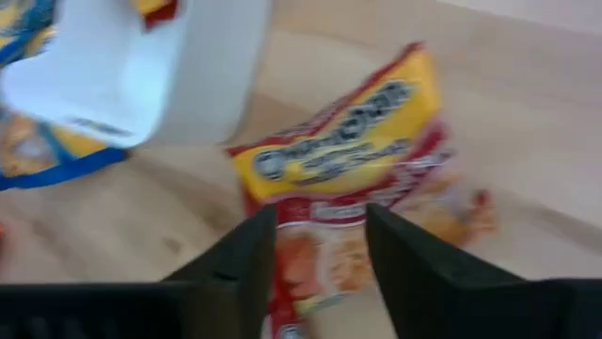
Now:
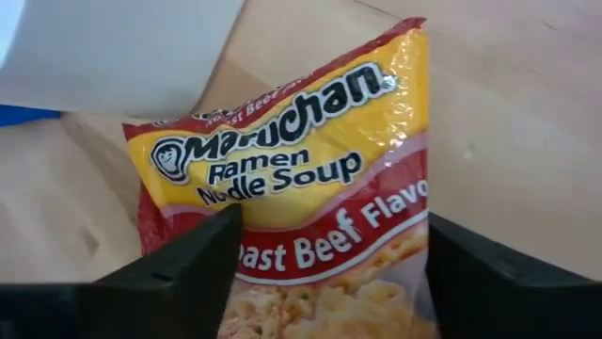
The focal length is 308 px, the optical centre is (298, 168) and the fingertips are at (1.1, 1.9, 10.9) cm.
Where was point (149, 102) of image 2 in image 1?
[217, 131]
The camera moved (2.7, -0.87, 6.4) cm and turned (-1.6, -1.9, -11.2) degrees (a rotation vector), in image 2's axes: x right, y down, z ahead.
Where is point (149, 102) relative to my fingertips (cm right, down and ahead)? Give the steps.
In image 1: (217, 131)
Lens distortion: small
Corrected for the turn = (217, 131) rotated by (1.6, 1.9, 11.2) degrees = (237, 109)
Disparity in x = 237 - 149 = 88 px
Pixels from centre = 237 - 298 = -61 px
Depth = (focal length · move right - pixels from centre · move ahead) / disparity = (308 · 2.7 - (-61) · 6.4) / 88 = (831.6 - (-390.4)) / 88 = 1222 / 88 = 13.9 cm
Right of the camera = (x - centre x) · depth / focal length = (149 - 298) · 13.9 / 308 = -6.7 cm
Down from the camera = (y - centre y) · depth / focal length = (102 - 168) · 13.9 / 308 = -3.0 cm
Offset = (right, down, depth) - fingertips = (-6.7, -3.0, 13.9) - (1.1, 1.9, 10.9) = (-7.8, -4.9, 3.0) cm
Would the fingertips close on that exact spot? no
